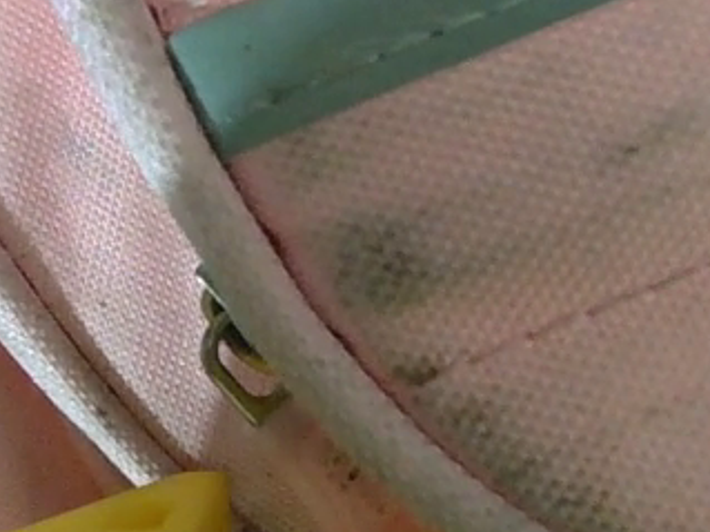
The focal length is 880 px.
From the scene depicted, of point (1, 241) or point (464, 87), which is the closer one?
point (464, 87)

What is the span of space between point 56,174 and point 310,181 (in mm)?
32

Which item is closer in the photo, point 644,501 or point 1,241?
point 644,501

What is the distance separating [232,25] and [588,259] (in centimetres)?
3.1

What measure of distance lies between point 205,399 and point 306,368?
2.3cm

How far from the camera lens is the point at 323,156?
2.43 inches

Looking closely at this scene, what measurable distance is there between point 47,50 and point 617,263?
0.168ft

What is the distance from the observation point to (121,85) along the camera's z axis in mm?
59

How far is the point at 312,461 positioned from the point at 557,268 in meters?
0.028

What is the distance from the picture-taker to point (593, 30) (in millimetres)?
61

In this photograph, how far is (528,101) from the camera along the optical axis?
6.2 centimetres

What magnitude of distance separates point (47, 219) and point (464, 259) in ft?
0.138

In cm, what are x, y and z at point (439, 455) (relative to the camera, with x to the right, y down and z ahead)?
(0.6, 1.4, 6.6)

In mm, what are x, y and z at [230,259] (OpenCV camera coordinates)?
(-9, -1, 62)

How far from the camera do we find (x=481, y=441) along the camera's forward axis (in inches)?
2.58

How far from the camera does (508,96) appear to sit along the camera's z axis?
0.062 metres

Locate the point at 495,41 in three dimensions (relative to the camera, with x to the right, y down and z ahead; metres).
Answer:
(0.010, -0.016, 0.061)

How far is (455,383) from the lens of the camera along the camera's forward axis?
67mm

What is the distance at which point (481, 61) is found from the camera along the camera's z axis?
0.062 meters

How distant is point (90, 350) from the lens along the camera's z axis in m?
0.087

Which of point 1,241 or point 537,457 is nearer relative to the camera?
point 537,457
